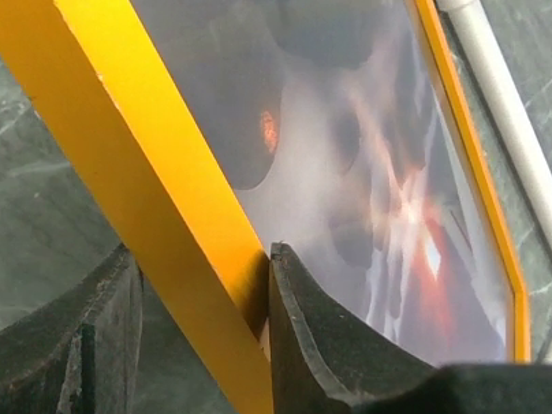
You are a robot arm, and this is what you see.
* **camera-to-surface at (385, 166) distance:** 27.2 cm
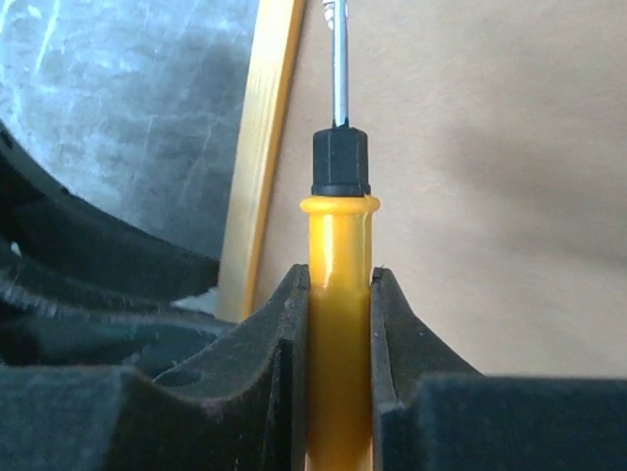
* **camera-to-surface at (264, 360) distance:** 8.2 cm
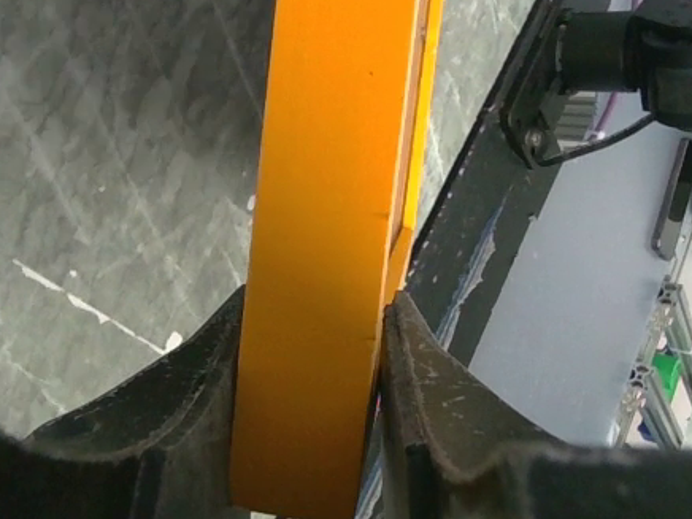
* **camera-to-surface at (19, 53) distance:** 24.7 cm
